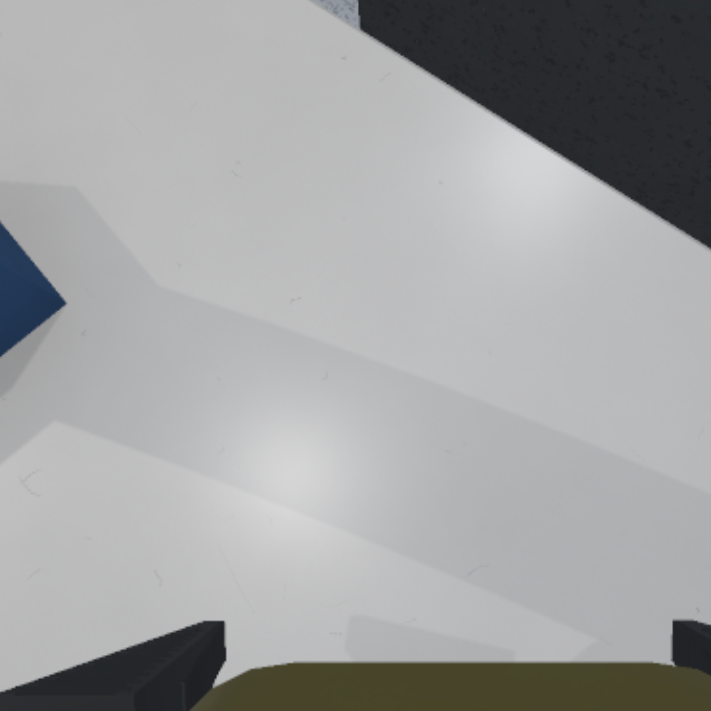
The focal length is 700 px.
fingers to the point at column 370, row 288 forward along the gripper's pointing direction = 58 mm.
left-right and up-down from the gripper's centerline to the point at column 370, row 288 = Left 20 mm and up 83 mm.
